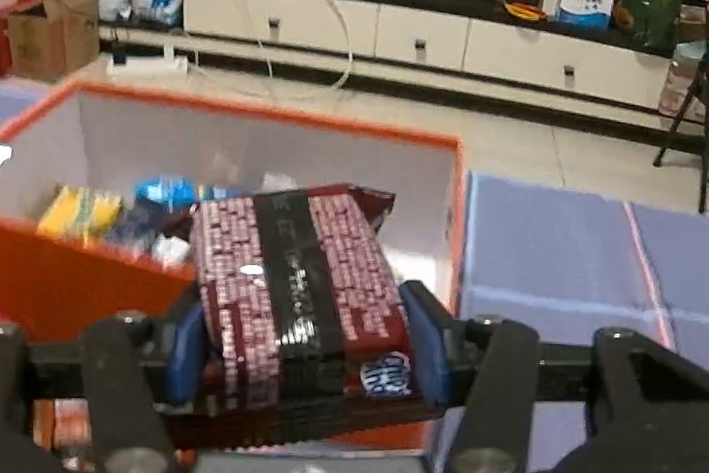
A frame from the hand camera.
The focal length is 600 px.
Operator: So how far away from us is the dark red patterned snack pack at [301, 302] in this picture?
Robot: 12 centimeters
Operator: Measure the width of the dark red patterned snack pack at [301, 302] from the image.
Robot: 4 centimeters
